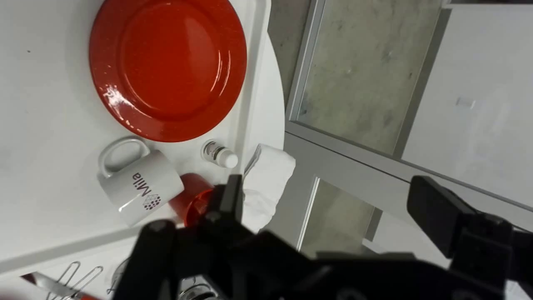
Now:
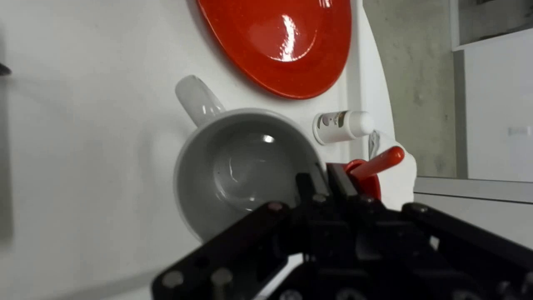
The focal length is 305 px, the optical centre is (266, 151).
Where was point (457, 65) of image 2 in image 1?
[440, 23]
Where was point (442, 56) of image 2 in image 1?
[428, 12]
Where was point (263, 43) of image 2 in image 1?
[162, 98]
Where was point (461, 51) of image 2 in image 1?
[449, 11]
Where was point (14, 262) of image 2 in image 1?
out of view
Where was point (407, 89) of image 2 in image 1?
[378, 44]
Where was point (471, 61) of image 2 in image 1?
[453, 24]
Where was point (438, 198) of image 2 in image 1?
[353, 162]
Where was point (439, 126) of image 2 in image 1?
[400, 83]
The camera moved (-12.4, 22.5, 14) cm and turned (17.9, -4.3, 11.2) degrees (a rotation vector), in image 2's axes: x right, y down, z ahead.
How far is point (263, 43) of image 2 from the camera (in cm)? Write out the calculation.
In image 1: (162, 98)
Lens distortion: small
Without the rotation = (162, 98) rotated by (-17.9, 4.3, -11.2) degrees = (188, 212)
Disparity in y = 212 - 43 = 169 px
Pixels from centre = 212 - 151 = 61 px
Depth = (focal length * move down - pixels from centre * move ahead) / disparity = (305 * 22.5 - 61 * 14) / 169 = (6862.5 - 854) / 169 = 6008.5 / 169 = 35.6 cm
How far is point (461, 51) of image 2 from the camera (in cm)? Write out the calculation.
In image 1: (449, 11)
Lens distortion: small
Without the rotation = (449, 11) rotated by (-17.9, 4.3, -11.2) degrees = (440, 79)
Disparity in y = 79 - 51 = 28 px
Pixels from centre = 79 - 151 = -72 px
Depth = (focal length * move down - pixels from centre * move ahead) / disparity = (305 * 22.5 - (-72) * 14) / 28 = (6862.5 - (-1008)) / 28 = 7870.5 / 28 = 281.1 cm
